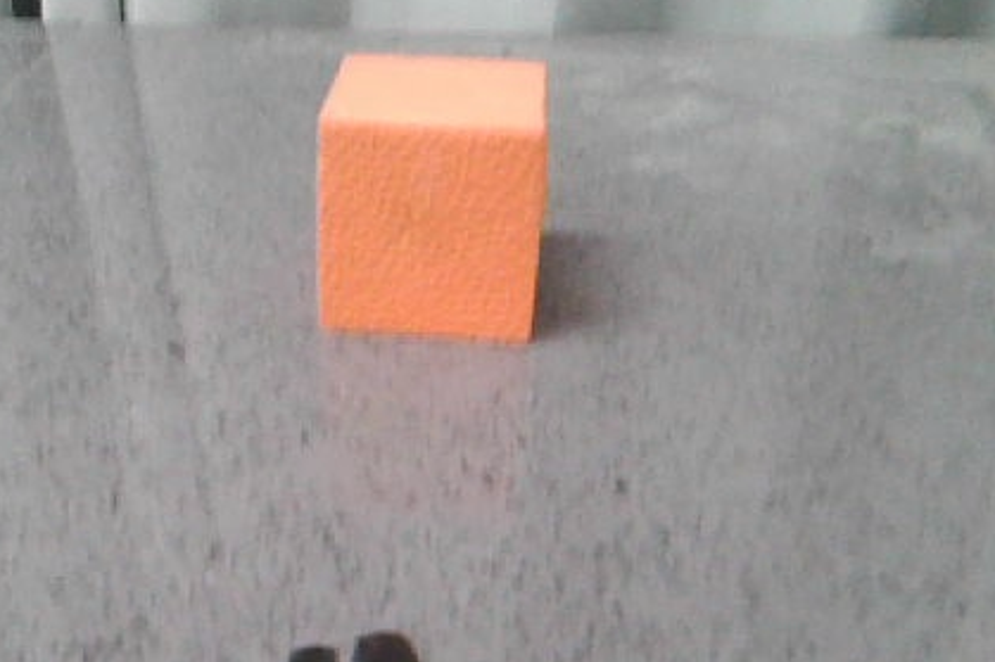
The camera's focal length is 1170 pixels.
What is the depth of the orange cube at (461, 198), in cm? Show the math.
Physical span: about 5.9 cm
Endpoints: (318, 193), (546, 201)
Span in the image = sqrt((546 - 318)^2 + (201 - 193)^2) = 228 px
Depth = focal length * physical span / span in the image = 1170 * 5.9 / 228 = 30.3 cm
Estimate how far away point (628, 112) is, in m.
0.509
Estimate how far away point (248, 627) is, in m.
0.224
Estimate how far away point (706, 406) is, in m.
0.296
